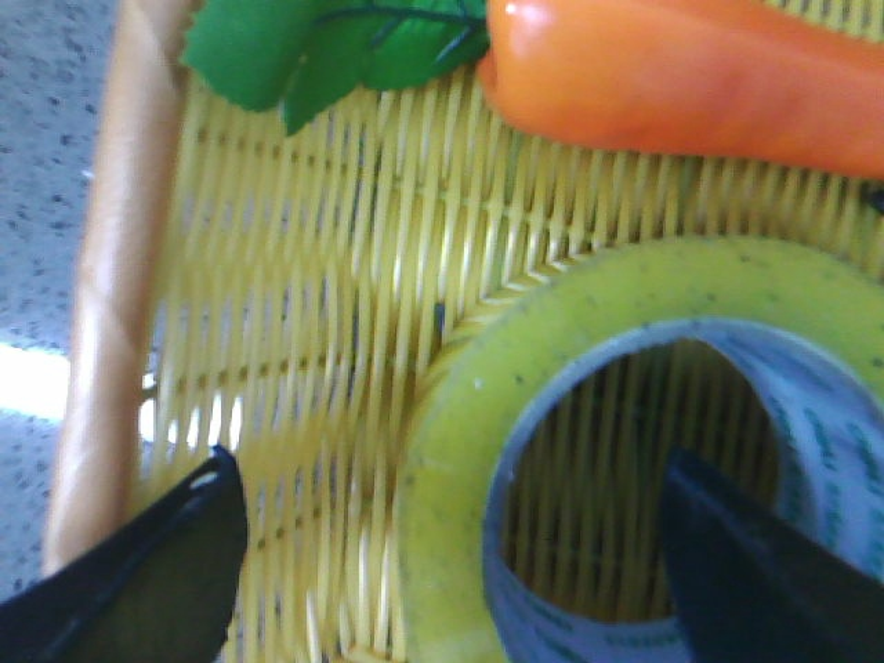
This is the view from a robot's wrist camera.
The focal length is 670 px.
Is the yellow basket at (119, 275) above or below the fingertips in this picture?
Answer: Above.
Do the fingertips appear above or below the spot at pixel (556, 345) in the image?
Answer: Below.
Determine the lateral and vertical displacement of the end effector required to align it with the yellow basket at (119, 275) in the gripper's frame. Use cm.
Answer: Left 5.5 centimetres, up 3.8 centimetres.
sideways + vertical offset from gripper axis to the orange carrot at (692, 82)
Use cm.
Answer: Right 5.0 centimetres, up 6.7 centimetres.
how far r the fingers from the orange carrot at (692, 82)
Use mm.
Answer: 96 millimetres.
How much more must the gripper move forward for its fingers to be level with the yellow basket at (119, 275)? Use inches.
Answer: 0.4 inches.
